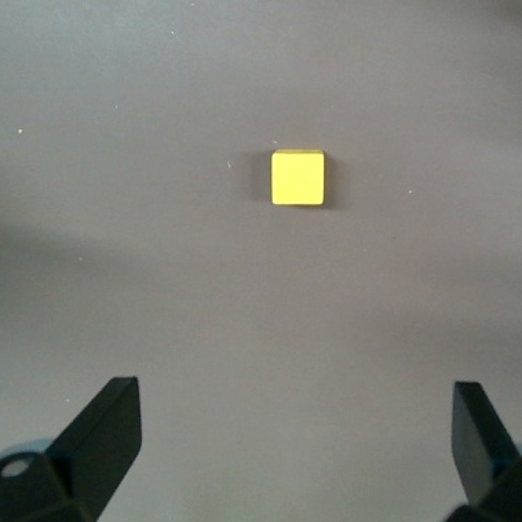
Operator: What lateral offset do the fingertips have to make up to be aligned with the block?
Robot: About 0.9 in to the left, I think.
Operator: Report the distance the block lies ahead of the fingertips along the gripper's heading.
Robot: Close to 14.1 in.
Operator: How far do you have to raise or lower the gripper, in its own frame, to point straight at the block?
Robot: Target offset 1.6 in up.
